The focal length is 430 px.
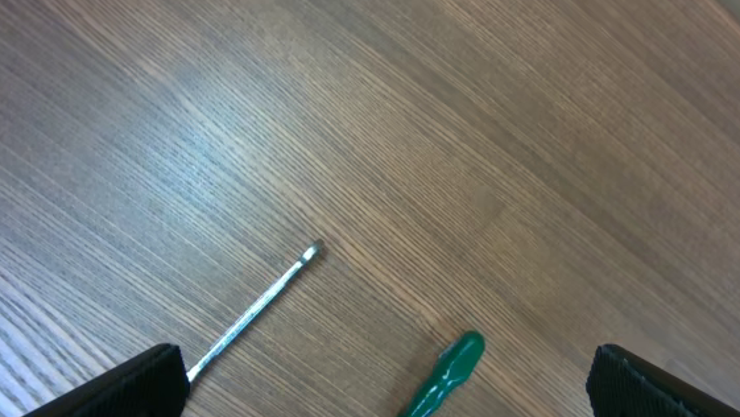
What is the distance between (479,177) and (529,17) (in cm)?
13.8

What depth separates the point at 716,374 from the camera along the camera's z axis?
11.70 inches

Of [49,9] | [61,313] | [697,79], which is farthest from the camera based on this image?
[697,79]

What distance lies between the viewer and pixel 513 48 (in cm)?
31.6

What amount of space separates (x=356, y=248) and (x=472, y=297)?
0.270ft

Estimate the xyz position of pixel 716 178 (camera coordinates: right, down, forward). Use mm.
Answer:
(280, -24, 329)

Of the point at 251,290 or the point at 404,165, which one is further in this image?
the point at 404,165

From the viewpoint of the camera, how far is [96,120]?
0.255m

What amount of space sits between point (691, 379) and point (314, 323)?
0.273 metres

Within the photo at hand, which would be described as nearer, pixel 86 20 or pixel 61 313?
pixel 61 313

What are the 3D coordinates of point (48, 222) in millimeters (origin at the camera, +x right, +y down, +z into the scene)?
(-175, 8, 241)

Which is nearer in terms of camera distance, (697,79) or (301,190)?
(301,190)

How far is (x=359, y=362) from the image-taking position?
25.6cm

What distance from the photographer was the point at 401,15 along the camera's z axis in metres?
0.304

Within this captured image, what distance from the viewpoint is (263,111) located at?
27.3 cm

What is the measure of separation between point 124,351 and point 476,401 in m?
0.206

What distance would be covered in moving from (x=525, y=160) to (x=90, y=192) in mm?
274

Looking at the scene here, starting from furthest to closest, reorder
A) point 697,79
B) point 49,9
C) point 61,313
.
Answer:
point 697,79
point 49,9
point 61,313

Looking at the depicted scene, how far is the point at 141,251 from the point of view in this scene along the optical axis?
0.246 metres

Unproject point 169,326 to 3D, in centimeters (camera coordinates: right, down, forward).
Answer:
(-11.1, 6.6, 24.2)

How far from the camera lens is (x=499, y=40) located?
0.315 meters

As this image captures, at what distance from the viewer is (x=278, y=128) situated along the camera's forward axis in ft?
0.897

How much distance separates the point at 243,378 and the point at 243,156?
0.425ft
